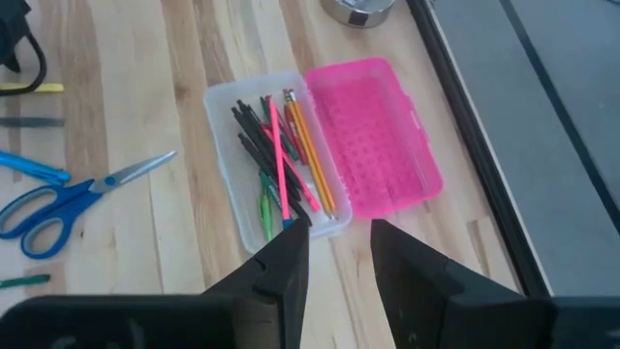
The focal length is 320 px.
Suppose the green pen at 40,279 is slid to the left in the camera's view while the gripper stays still. Relative to the gripper, is the green pen at 40,279 moving toward it or away from it? away from it
A gripper heading camera-left to come level with the green pen at 40,279 halts here. Which error is this, stopped short or overshot? stopped short
